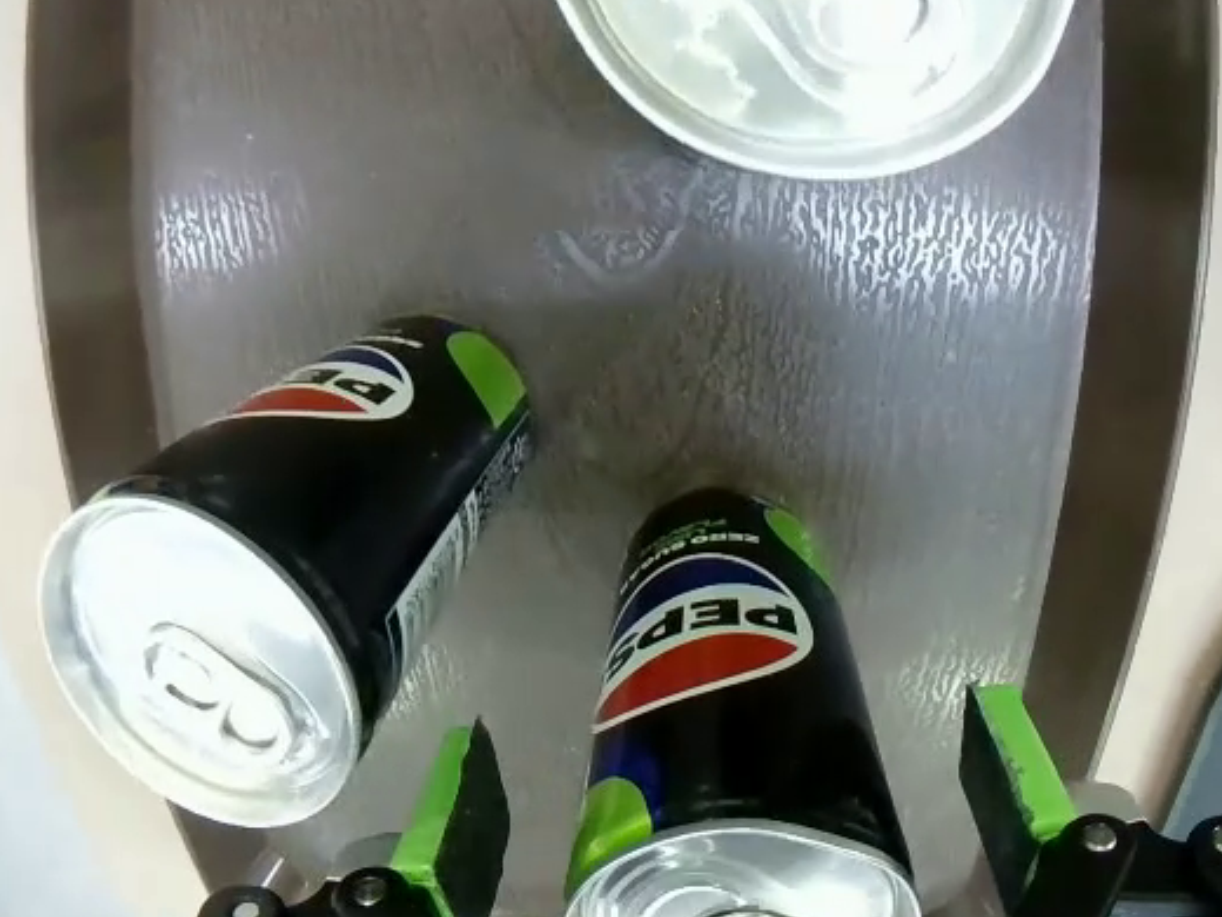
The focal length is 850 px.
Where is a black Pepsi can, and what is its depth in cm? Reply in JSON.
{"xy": [734, 765], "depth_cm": 10.9}
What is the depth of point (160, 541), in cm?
9.2
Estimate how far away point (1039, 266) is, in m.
0.191
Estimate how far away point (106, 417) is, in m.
0.196
